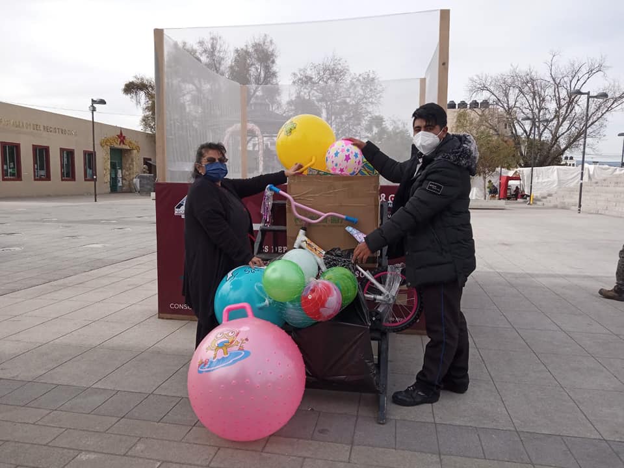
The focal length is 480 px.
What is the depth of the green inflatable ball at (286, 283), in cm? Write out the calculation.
Edges: (262, 280), (306, 280)
Physical size ≈ 25.0 cm
Size in pixels = 306 − 262 = 44 px
Distance from the camera = focal length × physical size ÷ size in pixels = 480 × 25.0 ÷ 44 = 272.7 cm
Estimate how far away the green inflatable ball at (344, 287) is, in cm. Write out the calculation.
Edges: (328, 268), (351, 302)
Physical size ≈ 25.9 cm
Size in pixels = √((351 − 328)² + (302 − 268)²) = 41 px
Distance from the camera = focal length × physical size ÷ size in pixels = 480 × 25.9 ÷ 41 = 303.2 cm
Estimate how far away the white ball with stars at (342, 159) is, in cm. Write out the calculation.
Edges: (325, 158), (363, 158)
Physical size ≈ 31.6 cm
Size in pixels = 363 − 325 = 38 px
Distance from the camera = focal length × physical size ÷ size in pixels = 480 × 31.6 ÷ 38 = 399.2 cm
